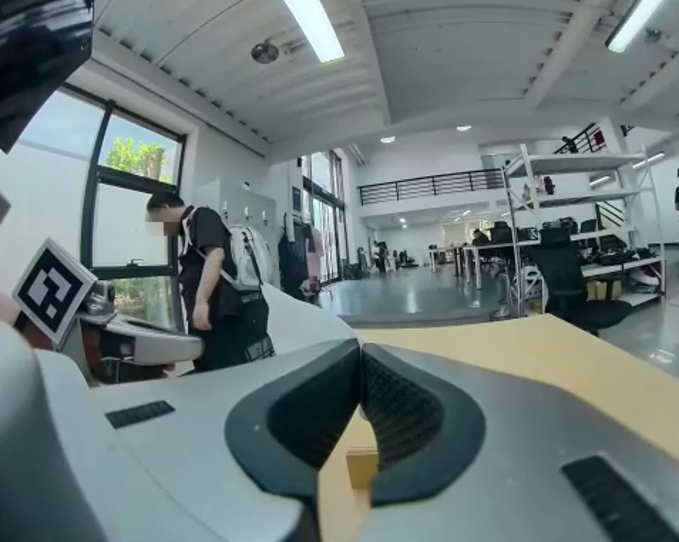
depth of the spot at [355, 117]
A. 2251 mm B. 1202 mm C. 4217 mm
A.
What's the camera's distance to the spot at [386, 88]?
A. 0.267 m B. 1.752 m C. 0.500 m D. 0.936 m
B.
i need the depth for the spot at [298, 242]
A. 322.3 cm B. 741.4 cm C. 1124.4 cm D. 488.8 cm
A.
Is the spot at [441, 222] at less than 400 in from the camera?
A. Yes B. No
A.
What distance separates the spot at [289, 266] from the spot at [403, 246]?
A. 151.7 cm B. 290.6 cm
B.
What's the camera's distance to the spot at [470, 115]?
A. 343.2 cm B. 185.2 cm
B.
